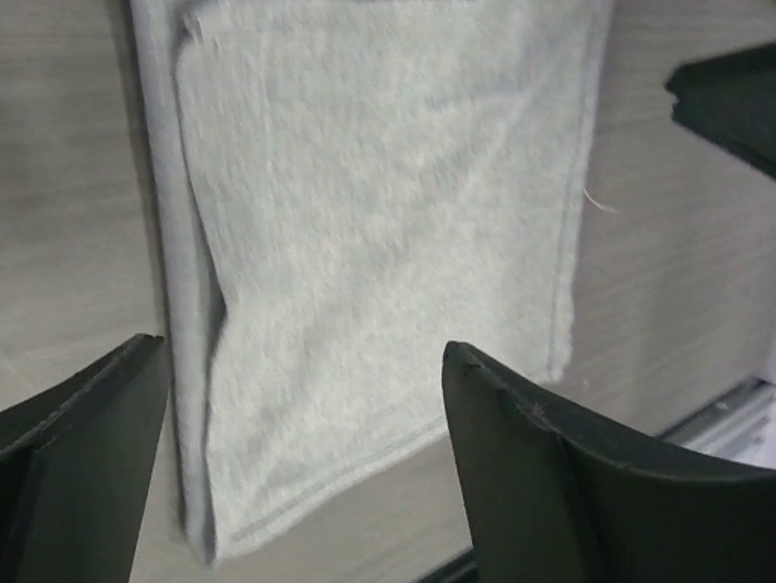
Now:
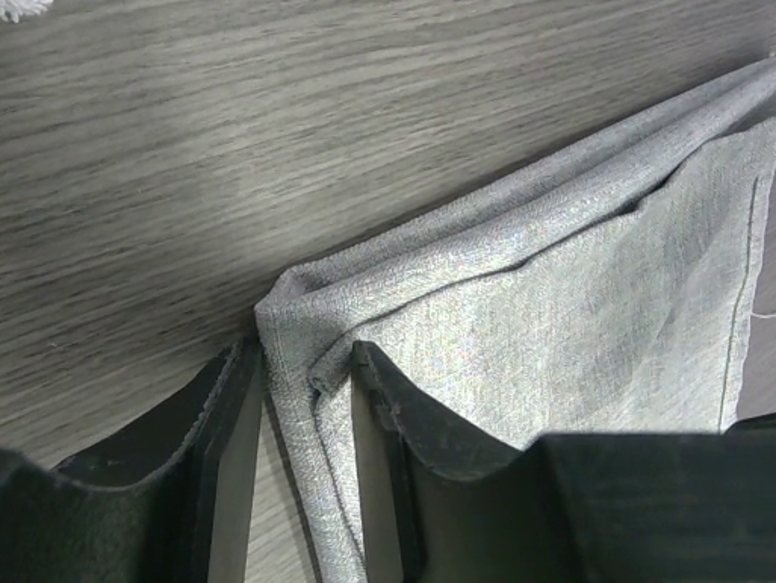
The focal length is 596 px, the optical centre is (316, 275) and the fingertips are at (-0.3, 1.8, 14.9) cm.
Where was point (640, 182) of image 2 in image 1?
out of view
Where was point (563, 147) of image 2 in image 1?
out of view
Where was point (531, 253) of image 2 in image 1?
out of view
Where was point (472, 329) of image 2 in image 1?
[324, 62]
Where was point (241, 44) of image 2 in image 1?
out of view
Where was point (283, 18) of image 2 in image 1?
out of view
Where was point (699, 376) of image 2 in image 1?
[537, 233]
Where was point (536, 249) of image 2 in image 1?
out of view
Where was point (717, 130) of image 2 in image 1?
out of view
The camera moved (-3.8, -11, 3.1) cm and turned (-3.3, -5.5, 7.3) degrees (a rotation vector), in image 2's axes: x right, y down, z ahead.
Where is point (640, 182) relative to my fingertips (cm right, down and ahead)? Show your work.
In image 1: out of view, so can't triangulate
Depth by eye: about 20.2 cm
Right of the camera = (x - centre x) * depth / focal length = (640 - 316) * 20.2 / 596 = 11.0 cm
Down from the camera = (y - centre y) * depth / focal length = (182 - 275) * 20.2 / 596 = -3.2 cm
From the fingertips = (right, down, depth) - fingertips = (11.0, -3.2, 20.2) - (-0.3, 1.8, 14.9) = (11.3, -5.0, 5.3) cm
Between the fingers? no
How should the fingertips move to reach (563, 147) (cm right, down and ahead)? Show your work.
In image 1: out of view, so can't triangulate
Depth by eye: about 19.3 cm
Right of the camera = (x - centre x) * depth / focal length = (563 - 316) * 19.3 / 596 = 8.0 cm
Down from the camera = (y - centre y) * depth / focal length = (147 - 275) * 19.3 / 596 = -4.1 cm
From the fingertips = (right, down, depth) - fingertips = (8.0, -4.1, 19.3) - (-0.3, 1.8, 14.9) = (8.3, -5.9, 4.4) cm
Between the fingers? no
